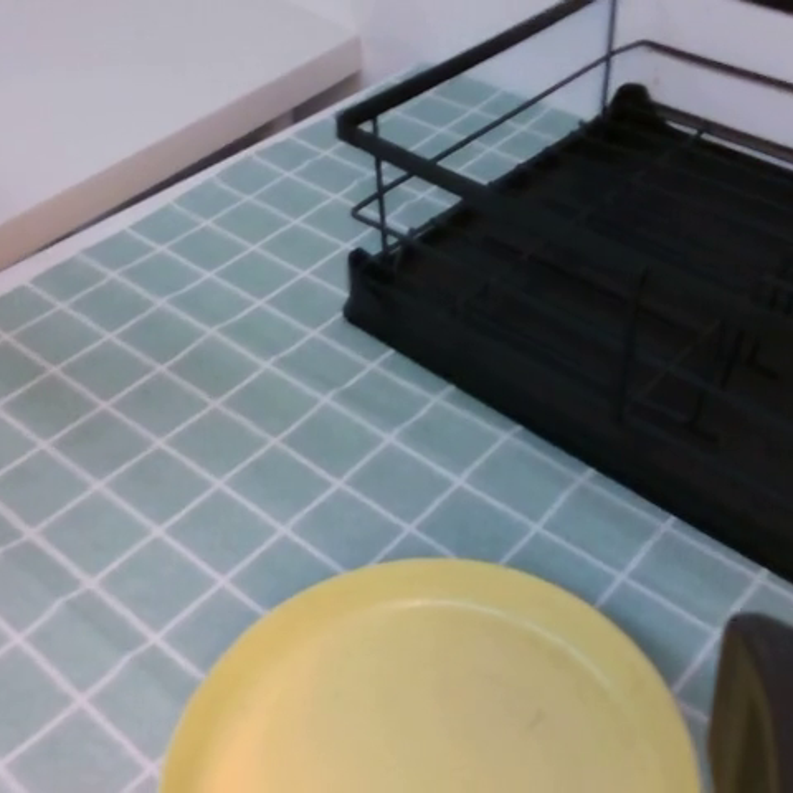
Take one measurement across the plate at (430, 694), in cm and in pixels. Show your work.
True span: about 18.2 cm
Edges: (208, 676), (660, 676)
Span in the image = 660 - 208 = 452 px
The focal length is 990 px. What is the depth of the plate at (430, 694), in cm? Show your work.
Depth = focal length * true span / span in the image = 990 * 18.2 / 452 = 39.9 cm
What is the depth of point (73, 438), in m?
0.550
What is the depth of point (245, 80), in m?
0.824
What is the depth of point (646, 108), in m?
0.727
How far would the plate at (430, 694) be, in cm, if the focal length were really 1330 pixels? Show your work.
Depth = focal length * true span / span in the image = 1330 * 18.2 / 452 = 53.6 cm
